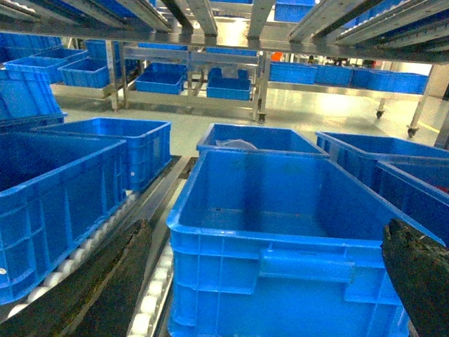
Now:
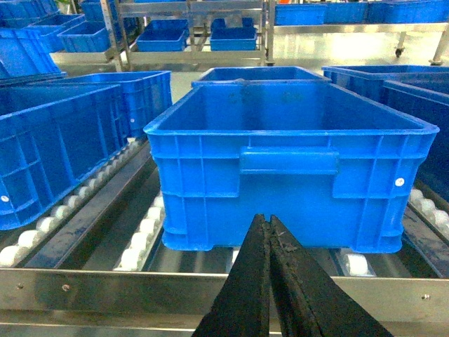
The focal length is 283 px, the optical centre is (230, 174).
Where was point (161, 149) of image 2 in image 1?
[182, 244]
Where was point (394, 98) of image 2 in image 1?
[387, 179]
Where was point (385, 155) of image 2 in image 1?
hidden
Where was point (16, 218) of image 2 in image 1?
[10, 292]
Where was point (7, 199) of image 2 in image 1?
[4, 272]
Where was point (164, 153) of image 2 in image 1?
[184, 248]
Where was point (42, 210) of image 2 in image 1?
[37, 281]
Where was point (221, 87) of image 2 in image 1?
[226, 154]
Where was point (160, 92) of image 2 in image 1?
[160, 144]
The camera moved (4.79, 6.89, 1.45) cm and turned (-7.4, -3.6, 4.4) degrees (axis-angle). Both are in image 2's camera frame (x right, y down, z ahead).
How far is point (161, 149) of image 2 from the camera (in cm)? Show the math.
Match in image 1: (182, 244)
Lens distortion: small
Without the rotation = (182, 244) rotated by (7.4, 3.6, -4.4) degrees = (205, 208)
Shift in y = 208 - 149 = 59 px
Pixels from centre = 208 - 174 = 34 px
Depth = (focal length * move down - pixels from centre * move ahead) / shift = (283 * 6.89 - 34 * 1.45) / 59 = (1949.87 - 49.3) / 59 = 1900.57 / 59 = 32.2 cm
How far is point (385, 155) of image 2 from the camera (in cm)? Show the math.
Match in image 1: hidden, so can't triangulate
Depth by eye ≈ 30.4 cm
